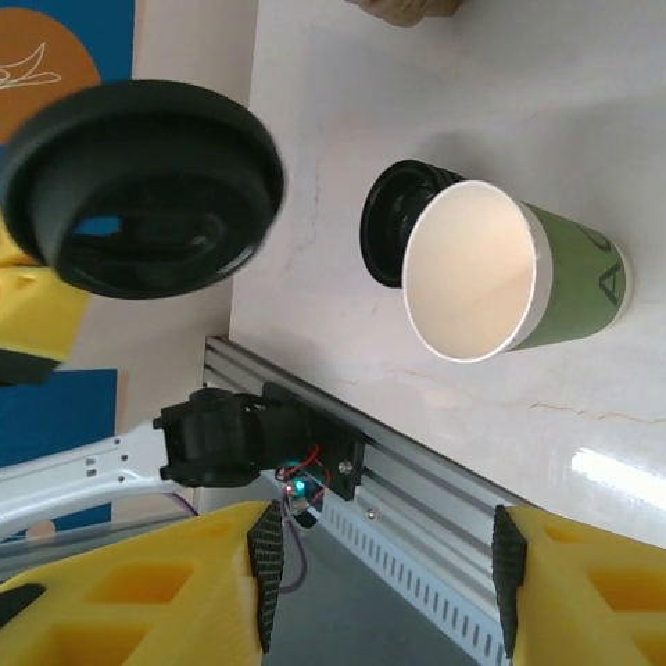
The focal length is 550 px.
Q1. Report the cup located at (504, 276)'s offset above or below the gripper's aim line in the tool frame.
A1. down by 0.048 m

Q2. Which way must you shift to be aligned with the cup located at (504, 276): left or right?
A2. right

